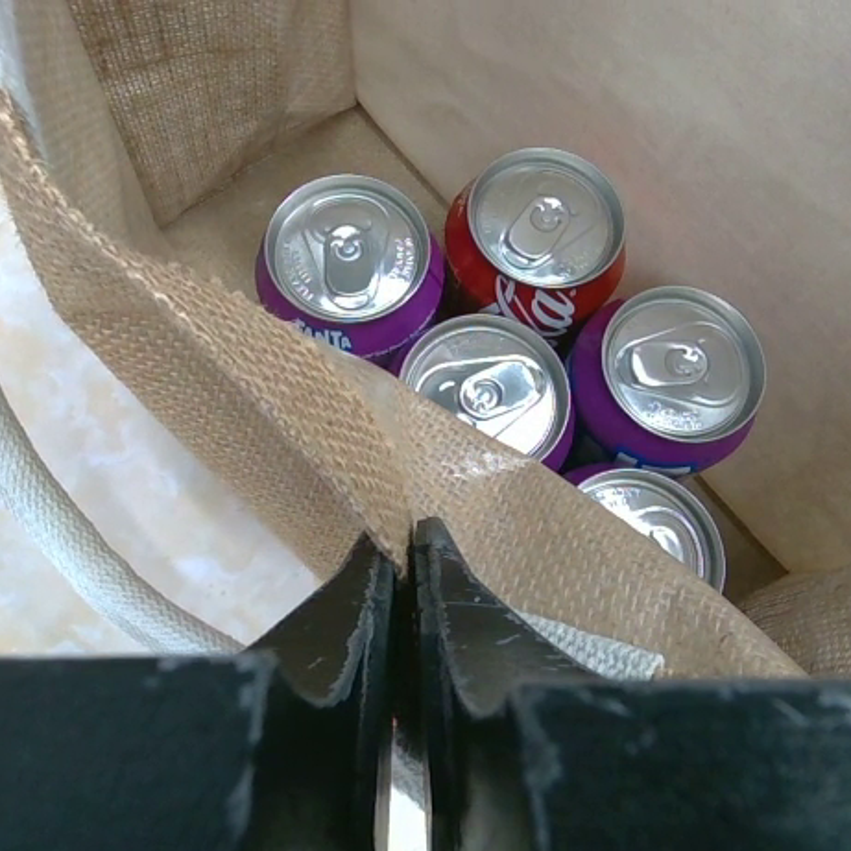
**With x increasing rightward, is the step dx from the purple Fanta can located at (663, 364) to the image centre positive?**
no

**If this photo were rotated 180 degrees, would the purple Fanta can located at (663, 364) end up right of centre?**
no

